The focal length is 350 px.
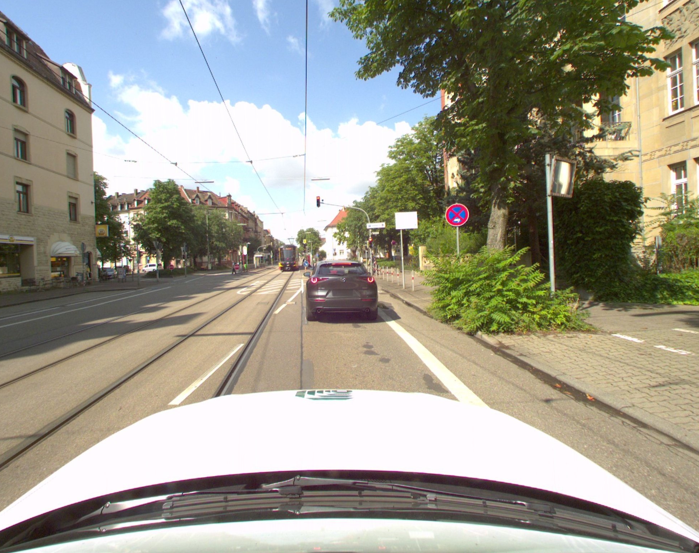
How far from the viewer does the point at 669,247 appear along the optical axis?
472 inches

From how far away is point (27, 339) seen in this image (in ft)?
24.4

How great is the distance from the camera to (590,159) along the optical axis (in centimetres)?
1350

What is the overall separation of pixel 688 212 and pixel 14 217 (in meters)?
33.4

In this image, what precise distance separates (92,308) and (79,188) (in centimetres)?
1987

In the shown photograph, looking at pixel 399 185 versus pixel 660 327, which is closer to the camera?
pixel 660 327

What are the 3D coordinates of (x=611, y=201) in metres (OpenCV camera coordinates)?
(6.53, -1.90, 9.34)

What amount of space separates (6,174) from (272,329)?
79.3 feet

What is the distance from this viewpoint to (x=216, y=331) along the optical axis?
7.44 metres

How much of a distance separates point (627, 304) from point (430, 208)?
28411 mm

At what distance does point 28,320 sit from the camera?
11.0 metres

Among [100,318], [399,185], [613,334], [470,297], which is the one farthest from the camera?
[399,185]

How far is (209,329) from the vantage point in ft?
25.5

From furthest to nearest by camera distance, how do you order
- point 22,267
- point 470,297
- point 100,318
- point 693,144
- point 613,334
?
point 22,267, point 693,144, point 100,318, point 470,297, point 613,334

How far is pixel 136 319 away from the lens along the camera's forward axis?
950 cm

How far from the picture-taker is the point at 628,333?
6.44 m

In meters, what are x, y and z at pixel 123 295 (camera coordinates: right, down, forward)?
(-13.57, 1.11, 19.75)

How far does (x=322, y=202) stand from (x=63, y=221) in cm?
2002

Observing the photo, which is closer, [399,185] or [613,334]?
[613,334]

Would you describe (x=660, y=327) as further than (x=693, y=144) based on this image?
No

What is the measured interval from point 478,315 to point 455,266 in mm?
2742

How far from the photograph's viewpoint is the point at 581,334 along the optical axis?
659 cm

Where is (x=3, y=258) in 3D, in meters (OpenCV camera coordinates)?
(-27.19, -1.39, 24.85)
